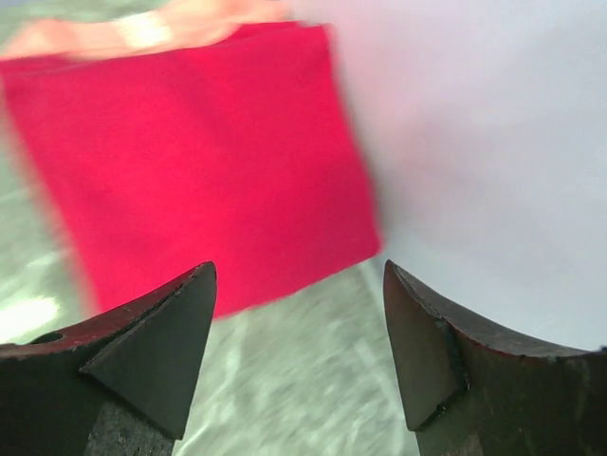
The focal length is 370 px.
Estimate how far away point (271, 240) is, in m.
0.317
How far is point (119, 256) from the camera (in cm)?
26.9
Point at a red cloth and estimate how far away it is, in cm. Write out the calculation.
Position in the image: (180, 159)
Endpoints: (52, 198), (355, 149)
Size in the image = sqrt((355 - 52)^2 + (198 - 149)^2) = 307 px
Actual size ≈ 23.9 cm
Depth = focal length * actual size / size in the image = 370 * 23.9 / 307 = 28.8 cm
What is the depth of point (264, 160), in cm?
30.8
